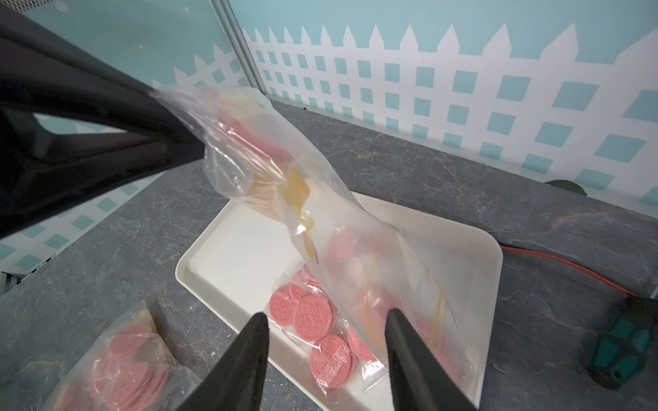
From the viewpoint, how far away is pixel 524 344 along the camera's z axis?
0.716 feet

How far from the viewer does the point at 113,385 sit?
257mm

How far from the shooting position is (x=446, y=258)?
28.0 centimetres

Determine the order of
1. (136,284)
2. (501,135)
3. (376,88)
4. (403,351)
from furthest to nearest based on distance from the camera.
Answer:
(376,88) > (136,284) > (501,135) > (403,351)

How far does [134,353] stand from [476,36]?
1.893 ft

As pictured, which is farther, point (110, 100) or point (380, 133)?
point (380, 133)

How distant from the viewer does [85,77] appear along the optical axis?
73 mm

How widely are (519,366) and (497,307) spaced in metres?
0.048

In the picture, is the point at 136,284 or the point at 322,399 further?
the point at 136,284

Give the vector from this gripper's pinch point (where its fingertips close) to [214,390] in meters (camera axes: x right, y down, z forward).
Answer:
(-0.029, -0.003, -0.034)

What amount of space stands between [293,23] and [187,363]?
59.6 centimetres

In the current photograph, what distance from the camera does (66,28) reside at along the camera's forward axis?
17.40 inches

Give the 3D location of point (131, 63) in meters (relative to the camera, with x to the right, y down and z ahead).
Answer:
(-0.437, -0.288, 0.524)

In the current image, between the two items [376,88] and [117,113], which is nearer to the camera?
[117,113]

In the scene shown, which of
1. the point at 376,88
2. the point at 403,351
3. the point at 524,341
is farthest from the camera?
the point at 376,88

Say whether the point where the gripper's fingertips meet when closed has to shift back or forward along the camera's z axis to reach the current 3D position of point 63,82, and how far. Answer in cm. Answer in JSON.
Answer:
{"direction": "back", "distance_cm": 2.5}

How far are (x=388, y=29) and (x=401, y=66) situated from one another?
0.190 feet

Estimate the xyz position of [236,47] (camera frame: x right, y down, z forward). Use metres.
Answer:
(-0.245, -0.400, 0.652)

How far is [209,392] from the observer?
0.199ft

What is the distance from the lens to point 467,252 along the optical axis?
0.912 ft

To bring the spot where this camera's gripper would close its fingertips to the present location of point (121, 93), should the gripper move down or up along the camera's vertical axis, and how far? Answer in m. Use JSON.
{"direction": "up", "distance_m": 0.085}

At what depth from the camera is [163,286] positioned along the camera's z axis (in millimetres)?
370

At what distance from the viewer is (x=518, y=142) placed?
0.351m

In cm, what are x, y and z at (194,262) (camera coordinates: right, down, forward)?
(-20.6, 9.5, 37.0)

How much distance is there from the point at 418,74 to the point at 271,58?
0.412 m

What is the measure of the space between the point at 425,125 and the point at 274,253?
35.3cm

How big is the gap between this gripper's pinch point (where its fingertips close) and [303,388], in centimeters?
19.3
